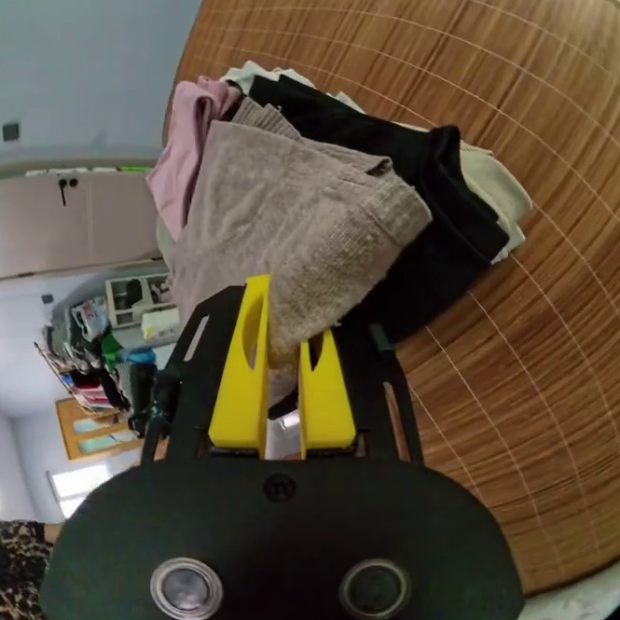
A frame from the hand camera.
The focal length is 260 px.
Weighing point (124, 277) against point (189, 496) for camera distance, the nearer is point (189, 496).
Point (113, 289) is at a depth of 1.86 metres.
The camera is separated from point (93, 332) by 1.70 metres.
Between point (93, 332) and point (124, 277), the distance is 0.57 metres.
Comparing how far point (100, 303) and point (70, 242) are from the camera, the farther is point (100, 303).
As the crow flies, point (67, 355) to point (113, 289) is 0.75 metres.
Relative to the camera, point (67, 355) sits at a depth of 1.62 metres.
